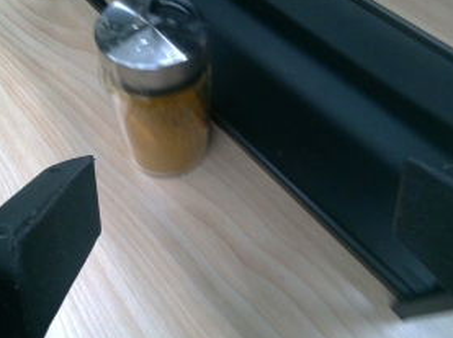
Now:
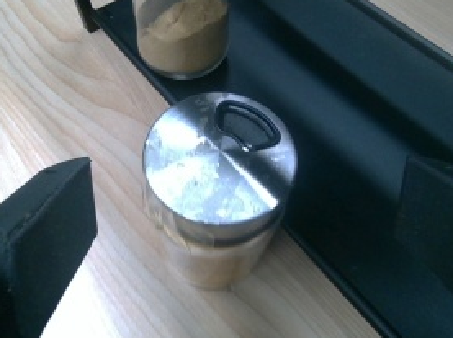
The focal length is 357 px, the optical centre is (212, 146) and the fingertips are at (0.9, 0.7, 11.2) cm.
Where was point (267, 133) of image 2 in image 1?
[186, 14]
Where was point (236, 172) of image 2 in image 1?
[162, 38]
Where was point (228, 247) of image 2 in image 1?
[161, 95]
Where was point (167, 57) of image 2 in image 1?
out of view
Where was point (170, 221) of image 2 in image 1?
[115, 77]
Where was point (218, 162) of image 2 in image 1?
[150, 35]
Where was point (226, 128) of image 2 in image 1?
[157, 12]
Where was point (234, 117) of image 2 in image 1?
[165, 8]
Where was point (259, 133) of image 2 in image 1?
[180, 15]
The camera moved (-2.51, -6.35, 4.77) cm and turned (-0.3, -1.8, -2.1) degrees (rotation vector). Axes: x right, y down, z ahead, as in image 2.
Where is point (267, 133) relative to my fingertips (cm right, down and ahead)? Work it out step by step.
Same point in image 1: (186, 14)
Lens distortion: small
With the camera's turn undone = (186, 14) rotated by (0.3, 1.8, 2.1) degrees = (202, 11)
Disparity in y = 11 - 133 = -122 px
Pixels from centre = 11 - 146 = -135 px
Depth = (focal length · move down - pixels from centre · move ahead) / disparity = (357 · (-6.35) - (-135) · 4.77) / (-122) = (-2266.95 - (-643.95)) / (-122) = -1623 / (-122) = 13.3 cm
Right of the camera = (x - centre x) · depth / focal length = (267 - 212) · 13.3 / 357 = 2.0 cm
Down from the camera = (y - centre y) · depth / focal length = (133 - 146) · 13.3 / 357 = -0.5 cm
Offset = (right, down, depth) - fingertips = (2.0, -0.5, 13.3) - (0.9, 0.7, 11.2) = (1.1, -1.2, 2.1) cm
Between the fingers? no
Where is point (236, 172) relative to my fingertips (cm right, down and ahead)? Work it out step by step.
Same point in image 1: (162, 38)
Lens distortion: small
With the camera's turn undone = (162, 38) rotated by (0.3, 1.8, 2.1) degrees = (177, 35)
Disparity in y = 35 - 172 = -137 px
Pixels from centre = 35 - 146 = -111 px
Depth = (focal length · move down - pixels from centre · move ahead) / disparity = (357 · (-6.35) - (-111) · 4.77) / (-137) = (-2266.95 - (-529.47)) / (-137) = -1737.48 / (-137) = 12.7 cm
Right of the camera = (x - centre x) · depth / focal length = (236 - 212) · 12.7 / 357 = 0.9 cm
Down from the camera = (y - centre y) · depth / focal length = (172 - 146) · 12.7 / 357 = 0.9 cm
Offset = (right, down, depth) - fingertips = (0.9, 0.9, 12.7) - (0.9, 0.7, 11.2) = (0.0, 0.2, 1.5) cm
Between the fingers? maybe
